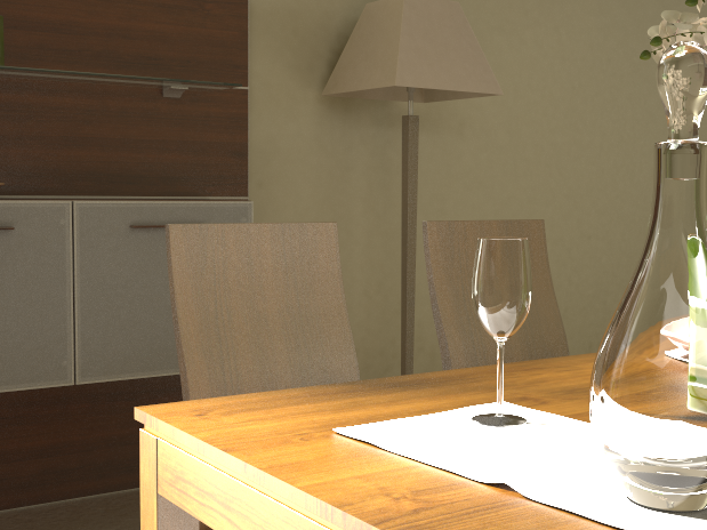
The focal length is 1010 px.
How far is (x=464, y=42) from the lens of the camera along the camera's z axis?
12.3 feet

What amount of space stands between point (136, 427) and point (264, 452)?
8.59 feet

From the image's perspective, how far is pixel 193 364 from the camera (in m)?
1.78

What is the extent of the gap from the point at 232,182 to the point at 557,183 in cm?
170

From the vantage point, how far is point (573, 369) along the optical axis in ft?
5.46

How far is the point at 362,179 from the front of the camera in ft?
13.6

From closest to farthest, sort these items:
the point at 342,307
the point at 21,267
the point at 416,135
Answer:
the point at 342,307 → the point at 21,267 → the point at 416,135

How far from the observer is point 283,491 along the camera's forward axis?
1020mm

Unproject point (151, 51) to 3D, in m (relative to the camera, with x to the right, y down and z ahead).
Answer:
(-0.70, -0.74, 3.57)

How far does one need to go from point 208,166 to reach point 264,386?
199 centimetres

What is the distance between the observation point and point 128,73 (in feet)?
11.6

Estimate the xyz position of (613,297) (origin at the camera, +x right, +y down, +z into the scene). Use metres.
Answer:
(1.29, 0.16, 4.99)

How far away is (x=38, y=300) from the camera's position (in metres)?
3.07

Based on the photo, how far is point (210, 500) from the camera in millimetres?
1183

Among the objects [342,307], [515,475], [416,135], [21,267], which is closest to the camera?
[515,475]

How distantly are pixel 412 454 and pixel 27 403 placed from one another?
8.50ft

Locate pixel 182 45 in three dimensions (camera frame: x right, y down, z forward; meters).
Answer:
(-0.61, -0.78, 3.63)

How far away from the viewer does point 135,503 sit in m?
3.49

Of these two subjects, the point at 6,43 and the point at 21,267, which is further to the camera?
the point at 6,43

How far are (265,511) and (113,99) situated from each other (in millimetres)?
2675

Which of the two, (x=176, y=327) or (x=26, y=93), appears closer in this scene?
(x=176, y=327)

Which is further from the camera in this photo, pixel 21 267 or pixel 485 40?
pixel 485 40

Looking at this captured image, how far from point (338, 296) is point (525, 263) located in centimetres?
79
